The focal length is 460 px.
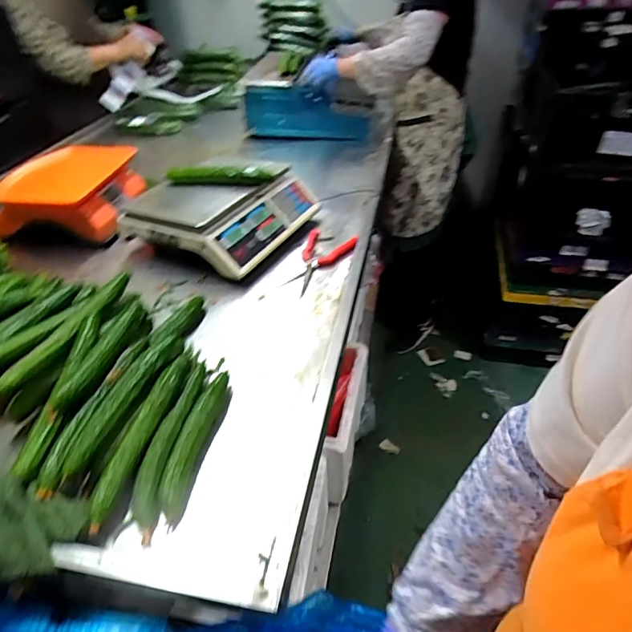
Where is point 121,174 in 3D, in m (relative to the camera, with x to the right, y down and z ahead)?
(-0.457, -0.333, 1.088)

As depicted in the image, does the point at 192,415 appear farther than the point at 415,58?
No

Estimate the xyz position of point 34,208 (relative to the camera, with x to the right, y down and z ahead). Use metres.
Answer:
(-0.573, -0.219, 0.940)

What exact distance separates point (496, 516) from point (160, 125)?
1.66 metres

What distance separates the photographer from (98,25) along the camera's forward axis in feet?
5.45

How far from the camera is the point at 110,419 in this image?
1.920 feet

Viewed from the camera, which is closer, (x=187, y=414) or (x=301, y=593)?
(x=187, y=414)

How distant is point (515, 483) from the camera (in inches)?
14.74

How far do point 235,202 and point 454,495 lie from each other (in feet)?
2.35

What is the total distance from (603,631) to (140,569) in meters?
0.44

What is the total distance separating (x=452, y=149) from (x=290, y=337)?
985 millimetres

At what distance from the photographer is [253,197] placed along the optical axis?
0.98 meters

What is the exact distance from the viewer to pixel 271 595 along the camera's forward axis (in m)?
0.46

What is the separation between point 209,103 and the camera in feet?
5.64

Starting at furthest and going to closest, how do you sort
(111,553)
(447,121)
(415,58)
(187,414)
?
(447,121)
(415,58)
(187,414)
(111,553)

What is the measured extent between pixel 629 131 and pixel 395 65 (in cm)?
62.1

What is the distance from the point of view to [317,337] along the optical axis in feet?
2.57

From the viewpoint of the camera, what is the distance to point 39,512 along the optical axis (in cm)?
50.8

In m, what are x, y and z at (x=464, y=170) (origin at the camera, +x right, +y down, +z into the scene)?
(0.496, -0.485, 1.543)

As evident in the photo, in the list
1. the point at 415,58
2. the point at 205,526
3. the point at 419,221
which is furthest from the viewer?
the point at 419,221

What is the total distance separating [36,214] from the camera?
0.95 metres

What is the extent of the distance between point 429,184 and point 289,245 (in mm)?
721

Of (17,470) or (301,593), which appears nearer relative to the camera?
(17,470)
